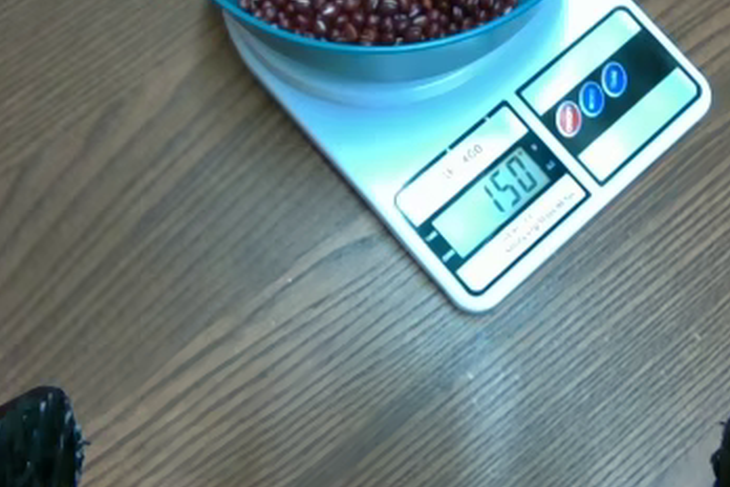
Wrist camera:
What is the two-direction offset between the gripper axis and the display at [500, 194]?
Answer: 3.8cm right / 5.8cm down.
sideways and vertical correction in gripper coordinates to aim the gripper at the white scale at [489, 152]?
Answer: 3.4cm right / 4.3cm down.
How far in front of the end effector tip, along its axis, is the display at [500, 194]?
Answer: 18.9cm.
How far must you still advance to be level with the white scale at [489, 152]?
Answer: 20.0cm.
